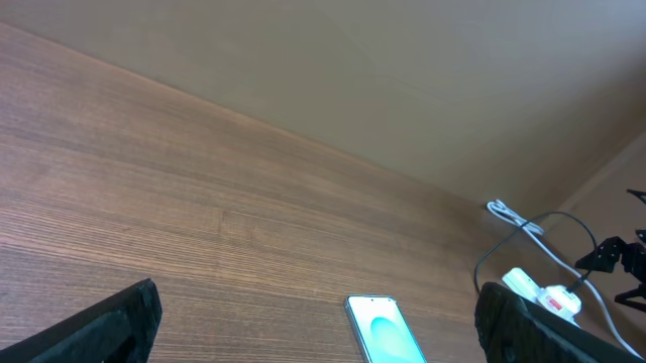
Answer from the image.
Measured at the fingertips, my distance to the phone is 268 millimeters.
